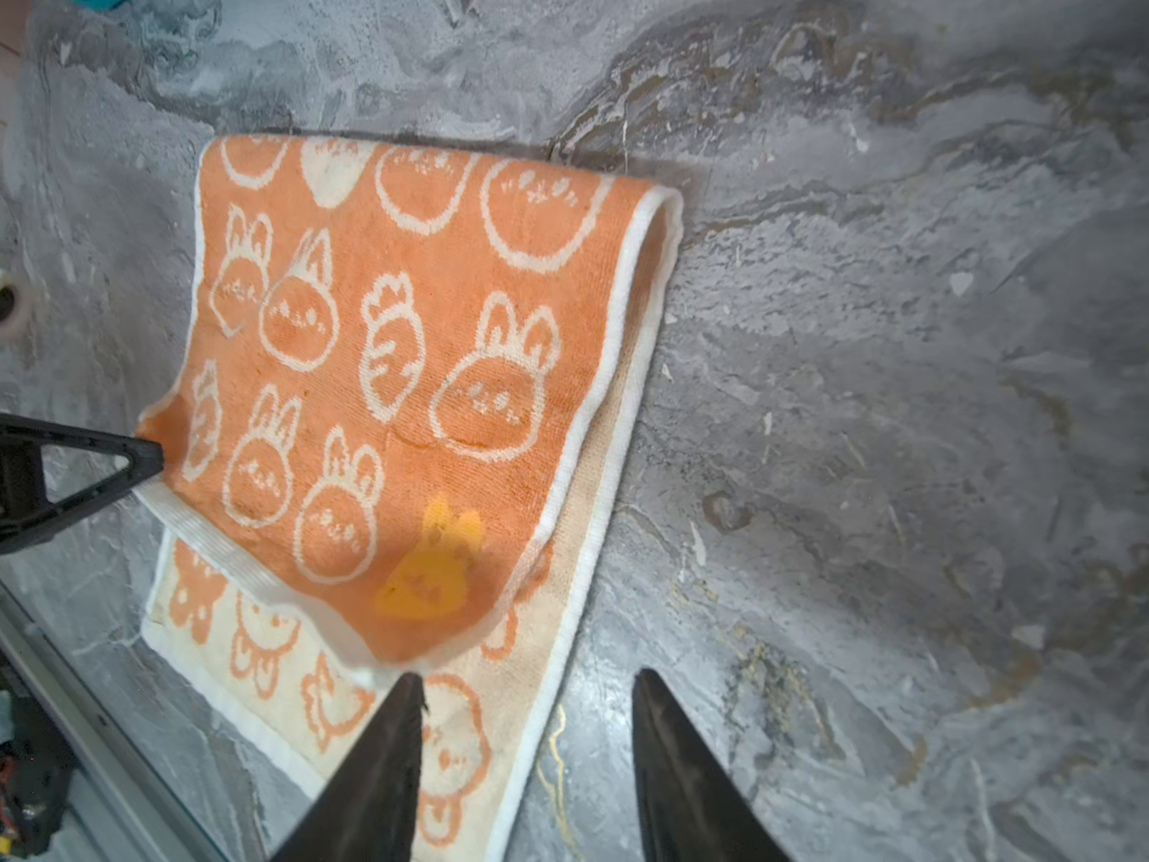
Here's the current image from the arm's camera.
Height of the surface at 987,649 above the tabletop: 0.0 centimeters.
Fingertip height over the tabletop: 7.9 centimeters.
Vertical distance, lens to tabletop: 16.6 centimeters.
